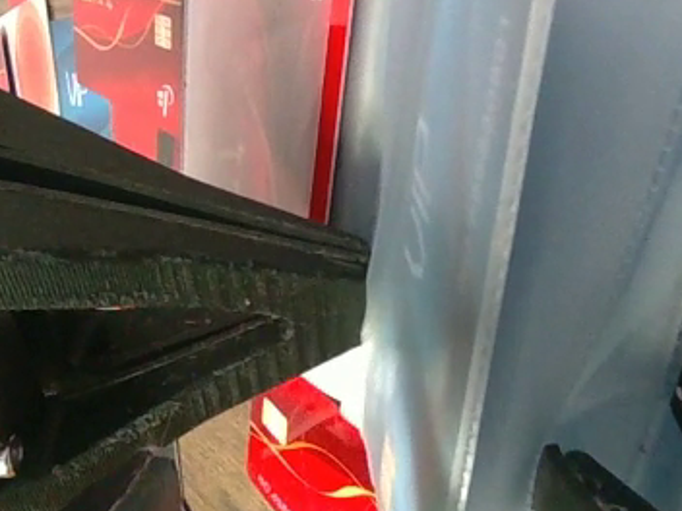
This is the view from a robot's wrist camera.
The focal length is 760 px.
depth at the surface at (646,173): 8 cm.
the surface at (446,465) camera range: 10 cm.
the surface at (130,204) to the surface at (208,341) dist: 3 cm.
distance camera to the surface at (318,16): 13 cm.
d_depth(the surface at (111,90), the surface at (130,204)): 12 cm.
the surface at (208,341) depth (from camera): 13 cm.
